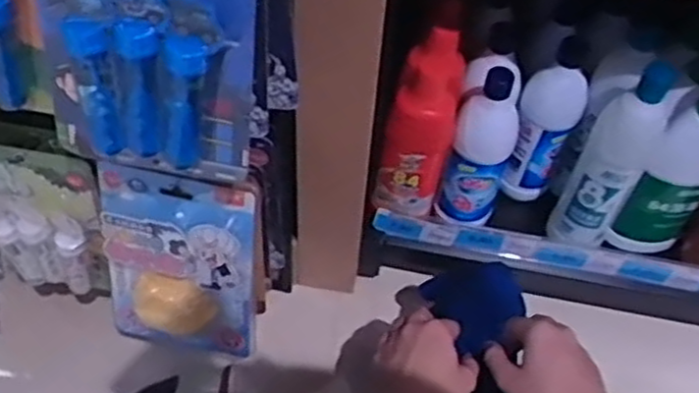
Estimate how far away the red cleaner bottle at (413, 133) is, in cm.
75.3
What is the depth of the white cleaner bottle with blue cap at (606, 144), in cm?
74.1
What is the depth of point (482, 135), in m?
0.725
